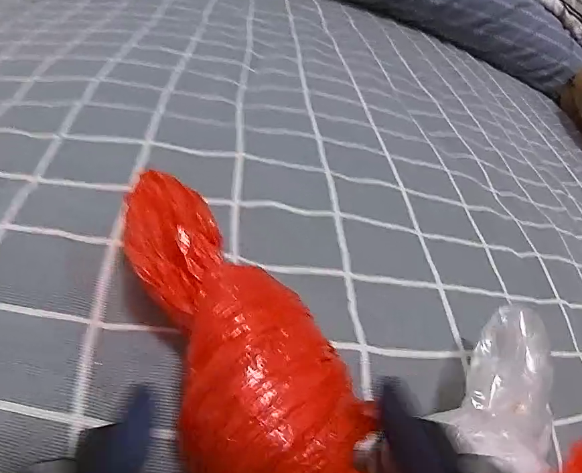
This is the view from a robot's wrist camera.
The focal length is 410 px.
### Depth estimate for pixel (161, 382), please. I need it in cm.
Depth: 12 centimetres.

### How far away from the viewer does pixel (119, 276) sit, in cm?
Somewhere near 14 centimetres.

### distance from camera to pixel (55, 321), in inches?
5 inches from the camera.

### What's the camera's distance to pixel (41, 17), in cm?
About 33 centimetres from the camera.

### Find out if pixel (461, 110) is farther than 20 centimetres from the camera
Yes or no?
Yes.

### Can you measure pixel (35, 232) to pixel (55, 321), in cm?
4 centimetres or so.

